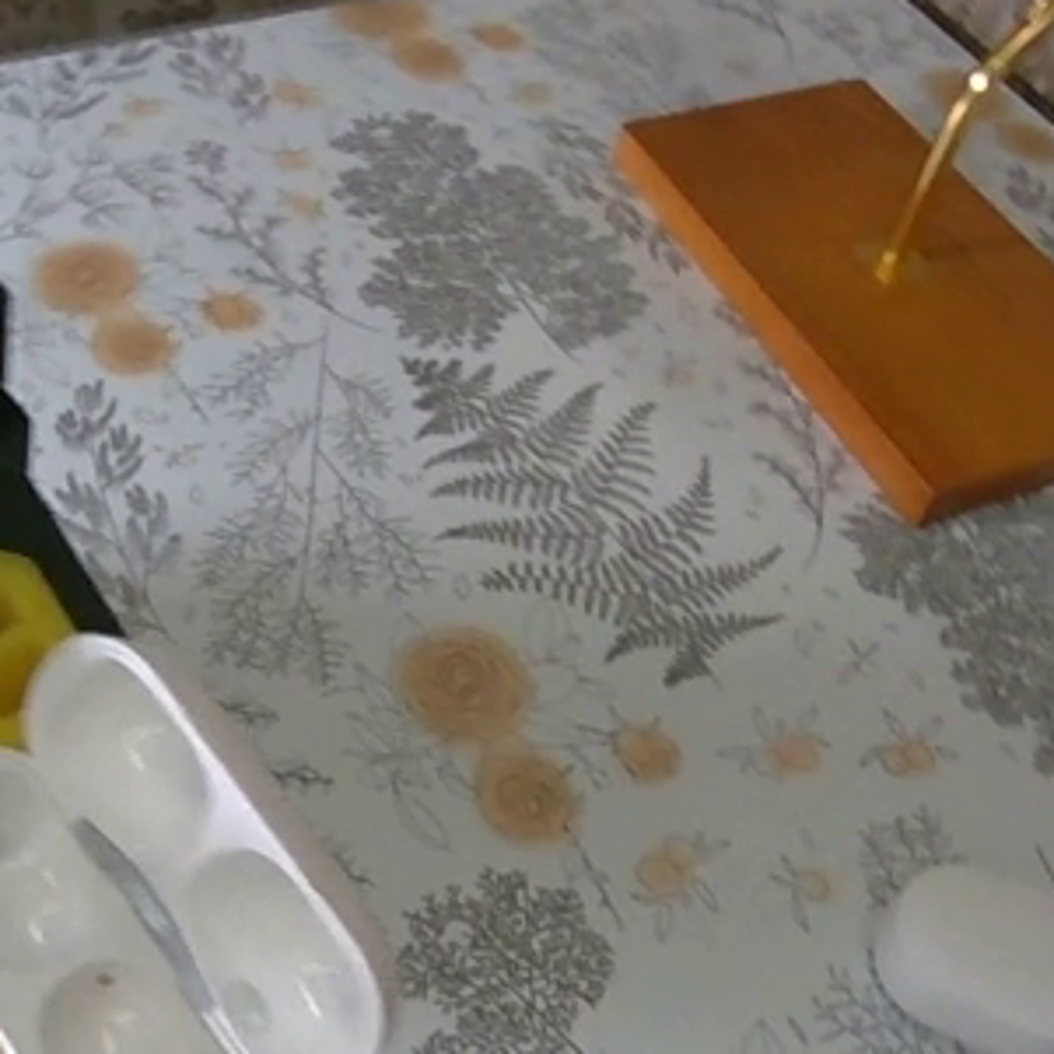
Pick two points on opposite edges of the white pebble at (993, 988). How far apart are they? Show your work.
Actual size ≈ 4.5 cm
Opposite edges: (965, 1045), (1043, 888)
Size in the image = √((1043 - 965)² + (1045 - 888)²) = 175 px
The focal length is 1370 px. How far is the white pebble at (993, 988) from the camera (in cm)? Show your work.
Distance from the camera = focal length × actual size / size in the image = 1370 × 4.5 / 175 = 35.2 cm
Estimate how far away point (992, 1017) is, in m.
0.332
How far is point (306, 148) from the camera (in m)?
0.556
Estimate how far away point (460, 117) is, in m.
0.577
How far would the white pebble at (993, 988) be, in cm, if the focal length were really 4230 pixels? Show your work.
Distance from the camera = focal length × actual size / size in the image = 4230 × 4.5 / 175 = 108.8 cm
